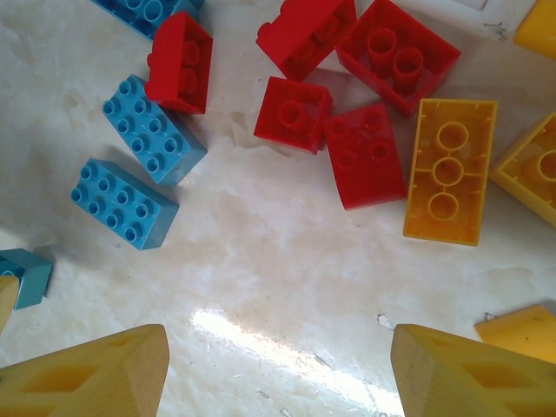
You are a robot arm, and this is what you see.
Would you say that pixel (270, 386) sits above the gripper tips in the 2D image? no
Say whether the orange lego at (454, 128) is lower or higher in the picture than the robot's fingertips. higher
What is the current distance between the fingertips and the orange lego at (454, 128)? 12.3 centimetres
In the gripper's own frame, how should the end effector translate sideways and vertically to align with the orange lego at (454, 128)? 7.9 centimetres right, 4.0 centimetres up
